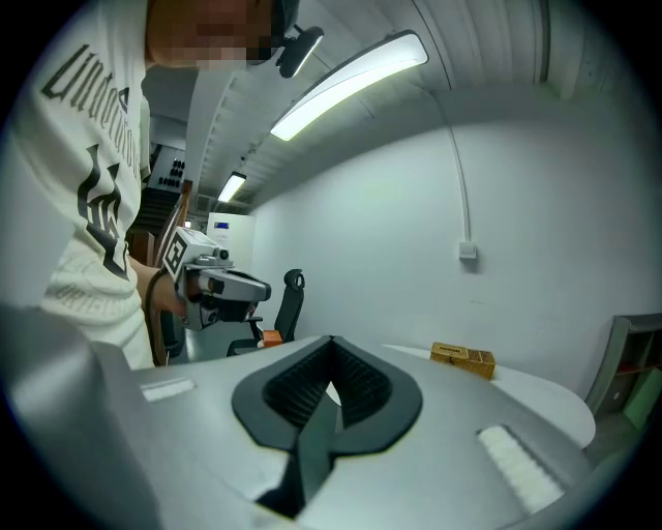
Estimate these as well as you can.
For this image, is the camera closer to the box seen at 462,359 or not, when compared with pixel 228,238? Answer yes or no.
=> Yes
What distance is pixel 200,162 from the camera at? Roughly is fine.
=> Estimated at 149 centimeters.
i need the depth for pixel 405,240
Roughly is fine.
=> About 92 centimeters.
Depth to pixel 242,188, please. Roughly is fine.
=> Roughly 279 centimeters.
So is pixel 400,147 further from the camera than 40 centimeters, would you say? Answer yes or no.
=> Yes
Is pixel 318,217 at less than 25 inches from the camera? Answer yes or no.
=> No
